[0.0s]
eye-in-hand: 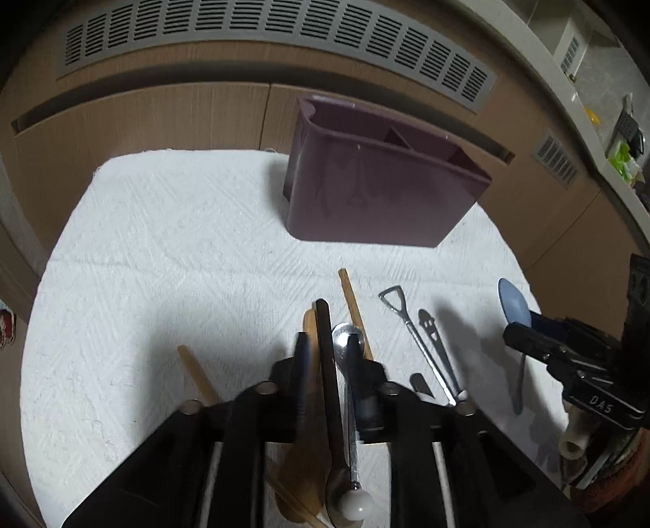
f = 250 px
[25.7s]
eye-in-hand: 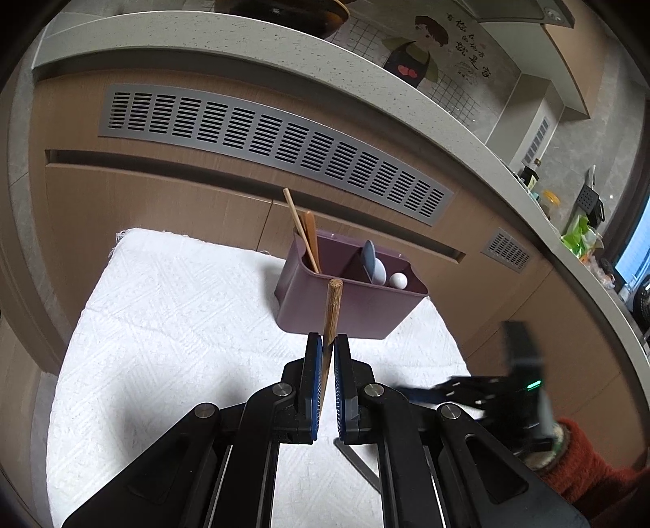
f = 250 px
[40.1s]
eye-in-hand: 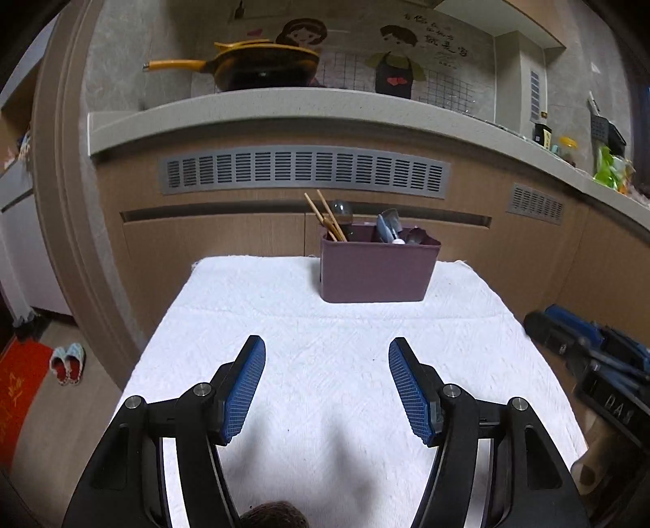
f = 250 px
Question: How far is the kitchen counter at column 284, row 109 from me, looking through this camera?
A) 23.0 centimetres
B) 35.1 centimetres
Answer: B

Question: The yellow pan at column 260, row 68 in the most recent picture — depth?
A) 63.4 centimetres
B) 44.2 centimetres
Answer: B

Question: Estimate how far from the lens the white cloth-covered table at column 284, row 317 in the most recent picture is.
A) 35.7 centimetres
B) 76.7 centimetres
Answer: A

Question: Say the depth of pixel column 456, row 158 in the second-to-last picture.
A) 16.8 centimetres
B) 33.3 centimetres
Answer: B

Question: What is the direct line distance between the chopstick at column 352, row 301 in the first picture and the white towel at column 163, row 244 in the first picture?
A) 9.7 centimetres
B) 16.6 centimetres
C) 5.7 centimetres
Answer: B

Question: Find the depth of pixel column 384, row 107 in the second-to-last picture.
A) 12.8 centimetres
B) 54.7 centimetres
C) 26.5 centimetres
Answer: C

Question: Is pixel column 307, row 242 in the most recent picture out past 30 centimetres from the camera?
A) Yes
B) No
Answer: A

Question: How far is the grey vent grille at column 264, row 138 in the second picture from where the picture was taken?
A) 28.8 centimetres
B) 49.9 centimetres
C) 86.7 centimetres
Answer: A

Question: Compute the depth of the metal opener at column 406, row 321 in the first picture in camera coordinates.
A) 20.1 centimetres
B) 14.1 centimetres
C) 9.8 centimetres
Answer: A

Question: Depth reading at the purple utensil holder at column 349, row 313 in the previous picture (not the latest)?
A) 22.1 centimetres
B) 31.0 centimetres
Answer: B

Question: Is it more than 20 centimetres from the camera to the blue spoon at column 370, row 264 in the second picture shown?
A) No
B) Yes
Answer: B

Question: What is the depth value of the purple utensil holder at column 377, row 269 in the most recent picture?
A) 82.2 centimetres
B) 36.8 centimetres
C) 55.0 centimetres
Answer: B

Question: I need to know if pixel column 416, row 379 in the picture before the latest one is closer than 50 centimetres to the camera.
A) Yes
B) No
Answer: A

